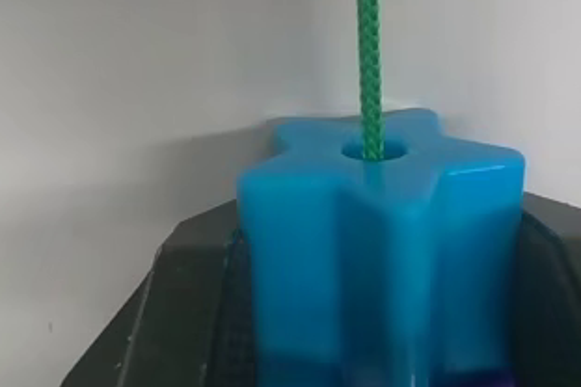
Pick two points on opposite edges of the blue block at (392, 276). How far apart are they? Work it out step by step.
True size ≈ 3.0 cm
Edges: (252, 264), (508, 286)
Size in the image = sqrt((508 - 252)^2 + (286 - 264)^2) = 257 px
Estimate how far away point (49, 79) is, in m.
0.100
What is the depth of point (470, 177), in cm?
8.0
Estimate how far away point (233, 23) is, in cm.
9.8
